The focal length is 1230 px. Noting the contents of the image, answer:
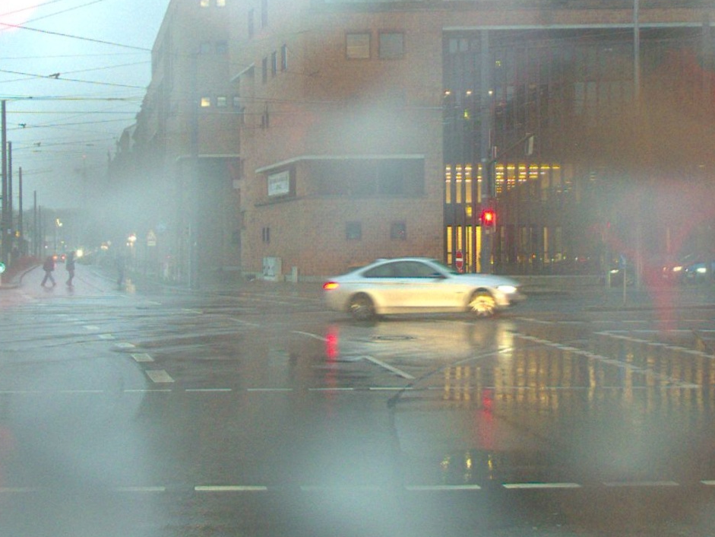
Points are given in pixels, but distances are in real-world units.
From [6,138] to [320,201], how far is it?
1784cm

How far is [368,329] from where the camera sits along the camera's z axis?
28.6 meters

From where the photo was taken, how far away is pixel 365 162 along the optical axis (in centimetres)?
6907

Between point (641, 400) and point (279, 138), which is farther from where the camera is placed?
point (279, 138)

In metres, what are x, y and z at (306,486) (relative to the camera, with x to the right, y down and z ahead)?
(-0.33, 1.35, 8.02)

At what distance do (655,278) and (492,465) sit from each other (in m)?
34.8

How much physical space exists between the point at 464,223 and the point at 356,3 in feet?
42.1

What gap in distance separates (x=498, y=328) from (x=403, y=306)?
7.24 ft

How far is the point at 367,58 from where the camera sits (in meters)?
66.7

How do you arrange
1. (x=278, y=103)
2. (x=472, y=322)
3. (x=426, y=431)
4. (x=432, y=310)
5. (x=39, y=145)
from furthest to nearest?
(x=278, y=103) → (x=39, y=145) → (x=432, y=310) → (x=472, y=322) → (x=426, y=431)

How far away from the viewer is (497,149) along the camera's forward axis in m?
58.5

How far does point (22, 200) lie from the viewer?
2222 inches

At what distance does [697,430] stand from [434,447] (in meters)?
33.8

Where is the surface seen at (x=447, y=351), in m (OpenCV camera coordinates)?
(2.04, 1.79, 27.97)

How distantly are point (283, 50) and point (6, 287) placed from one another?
23022mm

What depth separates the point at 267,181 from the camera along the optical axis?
76.7 metres

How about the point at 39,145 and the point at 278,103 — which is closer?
the point at 39,145

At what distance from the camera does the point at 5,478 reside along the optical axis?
26.5 feet

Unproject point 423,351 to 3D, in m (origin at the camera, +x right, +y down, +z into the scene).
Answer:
(1.51, 1.79, 28.07)

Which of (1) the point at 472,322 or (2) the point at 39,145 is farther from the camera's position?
(2) the point at 39,145

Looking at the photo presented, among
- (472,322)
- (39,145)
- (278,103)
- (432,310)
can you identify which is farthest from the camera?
(278,103)

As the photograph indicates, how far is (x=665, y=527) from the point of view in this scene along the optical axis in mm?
41713

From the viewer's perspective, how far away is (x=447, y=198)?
6717 centimetres
